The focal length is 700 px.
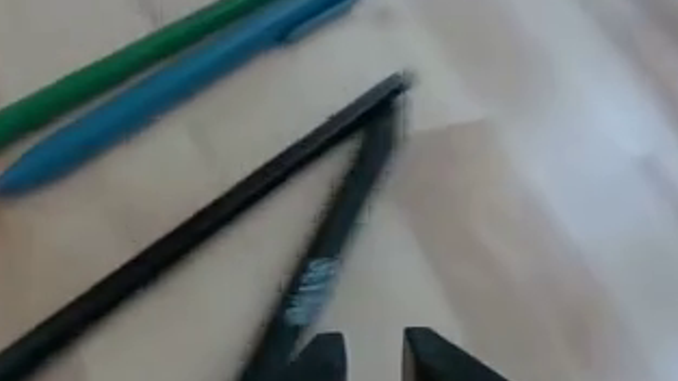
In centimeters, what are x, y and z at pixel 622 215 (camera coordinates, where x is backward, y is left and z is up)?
(-21.8, -8.6, -0.8)

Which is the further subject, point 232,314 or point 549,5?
point 549,5

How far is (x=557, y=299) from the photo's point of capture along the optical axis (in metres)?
0.190

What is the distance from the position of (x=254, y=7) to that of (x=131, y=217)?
86 mm

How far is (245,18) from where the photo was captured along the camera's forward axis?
0.217m

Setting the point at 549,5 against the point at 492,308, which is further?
the point at 549,5

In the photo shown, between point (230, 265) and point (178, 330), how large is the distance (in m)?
0.021

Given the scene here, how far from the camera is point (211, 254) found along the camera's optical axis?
0.544 feet

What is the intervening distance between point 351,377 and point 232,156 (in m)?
0.067

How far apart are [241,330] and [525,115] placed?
12.6cm

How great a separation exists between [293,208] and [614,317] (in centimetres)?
9.2

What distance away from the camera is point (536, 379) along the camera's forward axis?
17.2cm

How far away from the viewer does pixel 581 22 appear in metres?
0.278

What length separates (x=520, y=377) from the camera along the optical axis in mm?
171

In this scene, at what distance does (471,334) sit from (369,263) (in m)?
0.031

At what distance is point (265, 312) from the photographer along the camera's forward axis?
161 millimetres

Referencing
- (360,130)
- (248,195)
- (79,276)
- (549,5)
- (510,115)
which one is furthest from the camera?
(549,5)

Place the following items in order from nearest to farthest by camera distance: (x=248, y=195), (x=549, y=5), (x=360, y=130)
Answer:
(x=248, y=195) < (x=360, y=130) < (x=549, y=5)

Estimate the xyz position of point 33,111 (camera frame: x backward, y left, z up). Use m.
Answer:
(-0.170, 0.075, 0.019)

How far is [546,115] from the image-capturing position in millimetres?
237

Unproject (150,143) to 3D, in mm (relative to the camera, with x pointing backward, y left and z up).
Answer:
(-181, 49, 12)

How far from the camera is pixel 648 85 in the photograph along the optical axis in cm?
26.5
